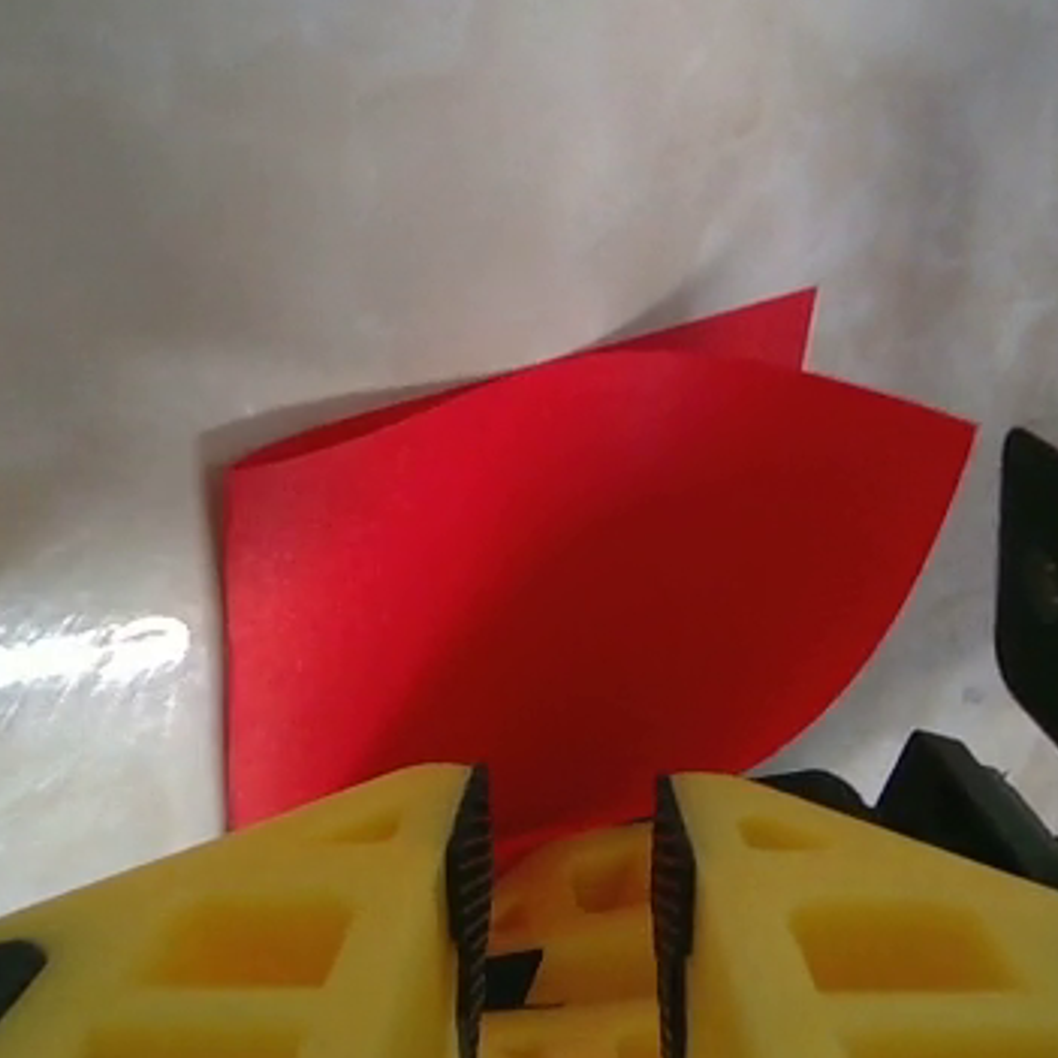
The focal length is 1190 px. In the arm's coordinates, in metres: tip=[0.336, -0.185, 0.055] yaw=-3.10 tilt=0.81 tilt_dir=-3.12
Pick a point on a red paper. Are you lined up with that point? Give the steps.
Red paper: at (595, 571)
Where the gripper would land if lowered straight down: (290, 615)
Offset right in the image ≈ 0.040 m
Offset up in the image ≈ -0.014 m (measured parallel to the ground, though from here the point appears above the landing spot)
Image right, in the arm's axes = (cos(yaw), sin(yaw)) = (cos(-3.10), sin(-3.10)) = (-0.999, -0.042)
Image up, in the arm's axes = (-sin(yaw), cos(yaw)) = (0.042, -0.999)
Move = offset right × image right + offset up × image up = 0.040 × (-0.999, -0.042) + (-0.014) × (0.042, -0.999) = (-0.041, 0.012) m
Goal = tip + move = (0.336, -0.185) + (-0.041, 0.012) = (0.295, -0.173) m
Length of the move = √((-0.041)² + 0.012²) = 0.043 m
Lined up (within 0.02 m)? 0.043 ≥ 0.02, so no
